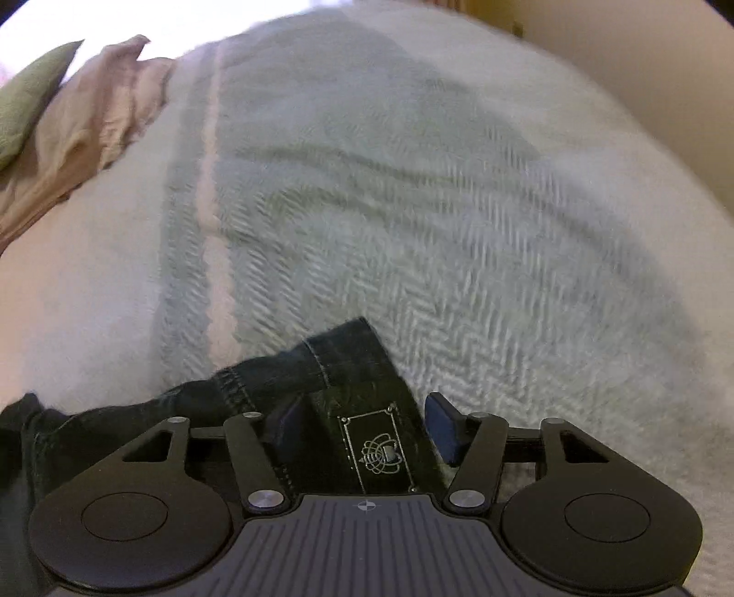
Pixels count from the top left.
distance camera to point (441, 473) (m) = 0.134
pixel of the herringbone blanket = (458, 229)
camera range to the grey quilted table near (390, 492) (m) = no grey quilted table in view
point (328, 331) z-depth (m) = 0.190
